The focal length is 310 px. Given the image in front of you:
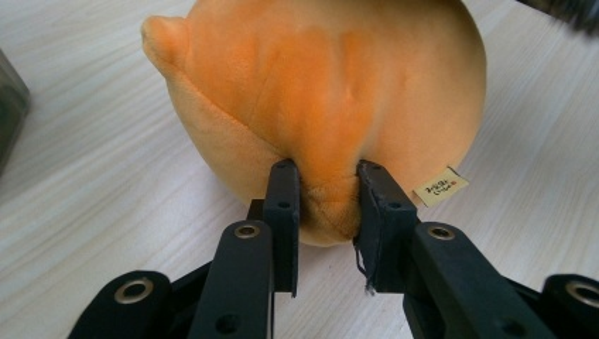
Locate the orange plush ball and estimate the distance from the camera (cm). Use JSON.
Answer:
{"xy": [332, 91], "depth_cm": 10.5}

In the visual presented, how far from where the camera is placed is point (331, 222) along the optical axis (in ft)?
0.309

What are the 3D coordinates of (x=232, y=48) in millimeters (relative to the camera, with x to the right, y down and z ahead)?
(-20, -36, 91)

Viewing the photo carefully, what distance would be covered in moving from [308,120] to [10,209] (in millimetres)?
162

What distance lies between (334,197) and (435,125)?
0.045m

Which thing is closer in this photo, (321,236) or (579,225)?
(321,236)

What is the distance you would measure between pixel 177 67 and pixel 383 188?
0.238ft

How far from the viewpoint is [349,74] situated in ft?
0.362

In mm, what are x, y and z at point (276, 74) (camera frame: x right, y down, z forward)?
(-8, -33, 105)

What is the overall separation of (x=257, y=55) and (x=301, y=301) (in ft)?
0.357

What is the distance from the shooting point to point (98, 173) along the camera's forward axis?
169 millimetres

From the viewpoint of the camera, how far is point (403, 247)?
0.251ft

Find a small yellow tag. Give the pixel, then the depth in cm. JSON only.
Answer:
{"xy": [440, 187], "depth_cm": 11.5}

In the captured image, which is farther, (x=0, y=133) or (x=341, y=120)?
(x=0, y=133)

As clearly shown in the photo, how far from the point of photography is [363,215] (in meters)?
0.088

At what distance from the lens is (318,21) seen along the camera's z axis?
11.2cm

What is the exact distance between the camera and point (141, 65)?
0.216 m

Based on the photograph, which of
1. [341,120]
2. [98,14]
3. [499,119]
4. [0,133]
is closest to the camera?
[341,120]

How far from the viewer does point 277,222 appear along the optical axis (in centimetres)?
7.5
